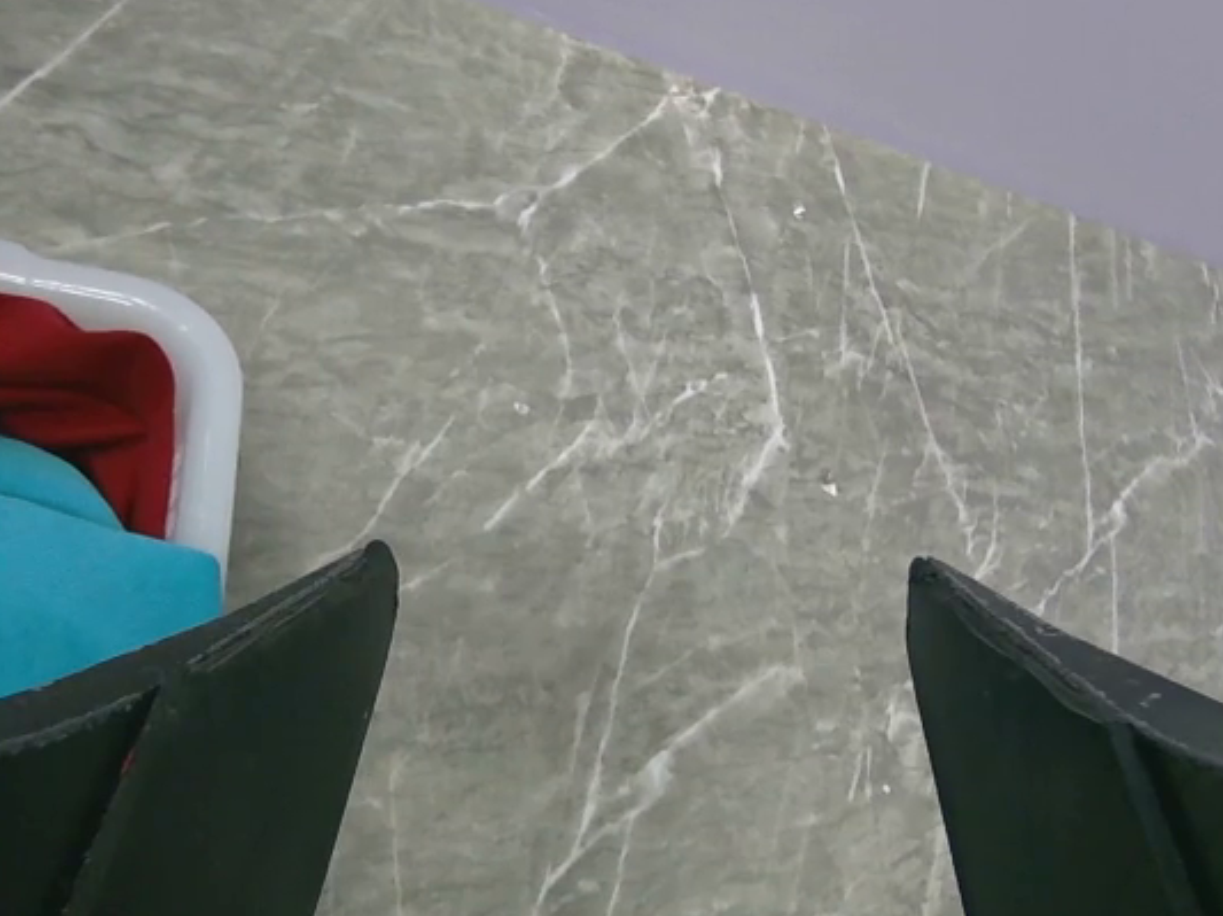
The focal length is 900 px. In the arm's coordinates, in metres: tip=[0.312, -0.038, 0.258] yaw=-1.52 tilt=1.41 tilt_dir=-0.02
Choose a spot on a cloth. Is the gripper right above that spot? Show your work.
Cloth: at (72, 391)
Going straight down, the gripper lands at: (397, 796)
Error right in the image ≈ -0.127 m
Error up in the image ≈ 0.089 m
Image right, in the arm's axes = (cos(yaw), sin(yaw)) = (cos(-1.52), sin(-1.52)) = (0.051, -0.999)
Image up, in the arm's axes = (-sin(yaw), cos(yaw)) = (0.999, 0.051)
Move = error right · image right + error up · image up = -0.127 · (0.051, -0.999) + 0.089 · (0.999, 0.051) = (0.082, 0.131) m
New position = tip + move = (0.312, -0.038) + (0.082, 0.131) = (0.394, 0.093) m
Distance to move = √(0.082² + 0.131²) = 0.155 m
Lined up (within 0.02 m)? 0.155 ≥ 0.02, so no
